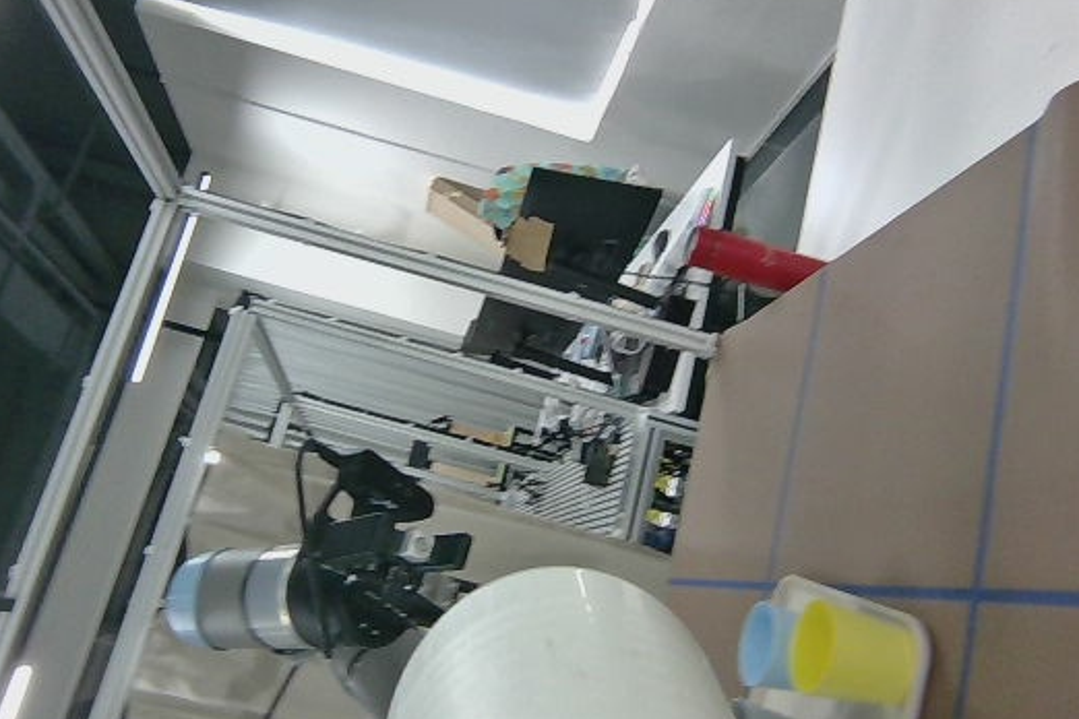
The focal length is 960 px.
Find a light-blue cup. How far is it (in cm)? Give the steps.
Location: (765, 637)
Edge pixels: (764, 685), (769, 603)
Size in pixels = √((769 − 764)² + (685 − 603)²) = 82 px
Physical size ≈ 7.0 cm
Depth = focal length × physical size / size in pixels = 960 × 7.0 / 82 = 82.0 cm
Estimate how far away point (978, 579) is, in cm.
69.8
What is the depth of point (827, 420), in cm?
102.1
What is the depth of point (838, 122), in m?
1.57
